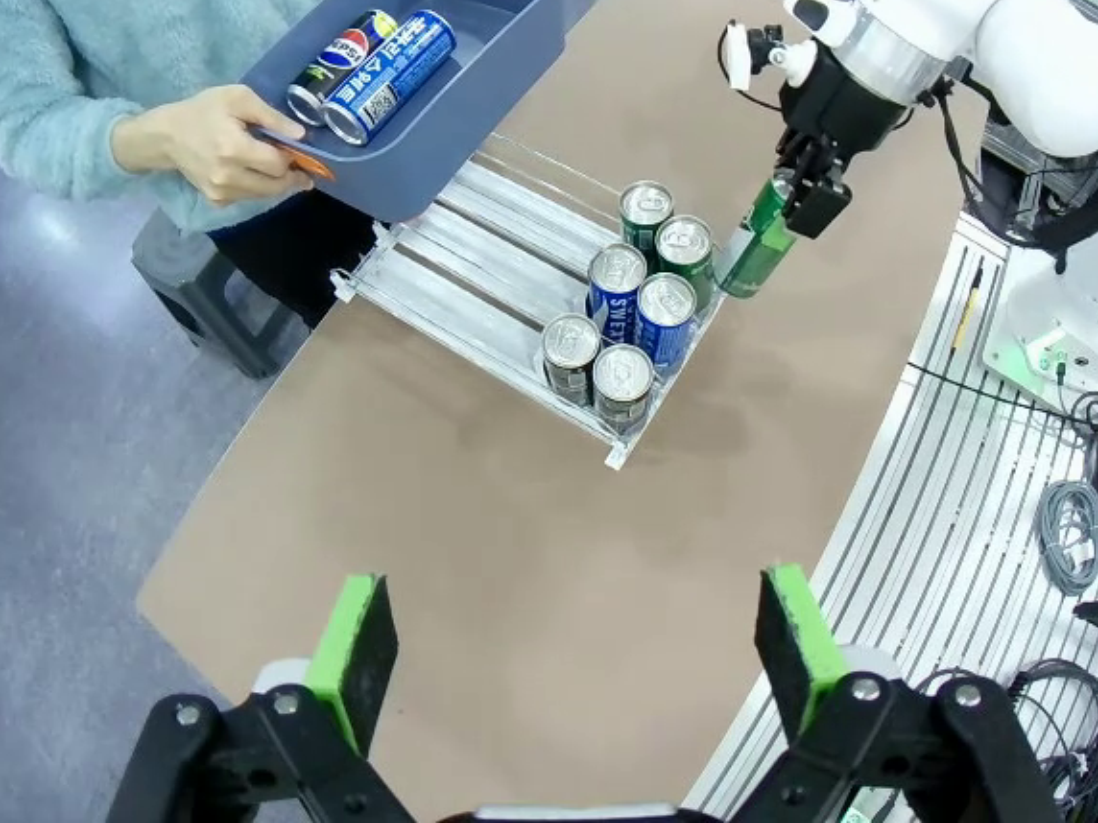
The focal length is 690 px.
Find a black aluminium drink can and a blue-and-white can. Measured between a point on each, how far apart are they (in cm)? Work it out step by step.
Black aluminium drink can: at (571, 334), depth ≈ 60.2 cm
Blue-and-white can: at (417, 47), depth ≈ 55.4 cm
Difference in the image plane ≈ 28.8 cm
Depth difference = 60.2 − 55.4 = 4.8 cm
Distance = √(difference in the image plane² + depth difference²) = √(28.8² + 4.8²) = 29.2 cm
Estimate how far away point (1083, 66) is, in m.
0.329
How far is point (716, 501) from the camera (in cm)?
66.9
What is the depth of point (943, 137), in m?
0.835
